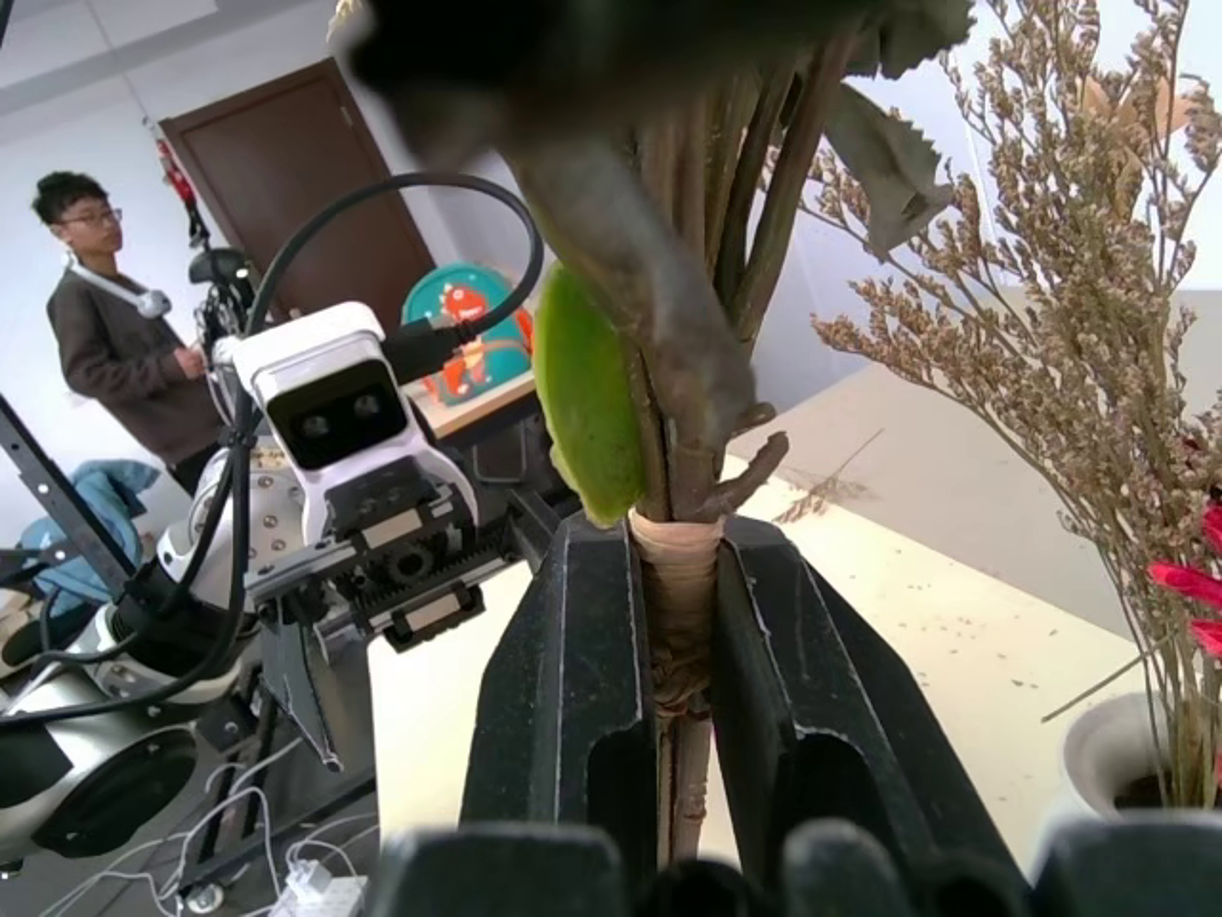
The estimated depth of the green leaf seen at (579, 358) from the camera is 0.07 m.
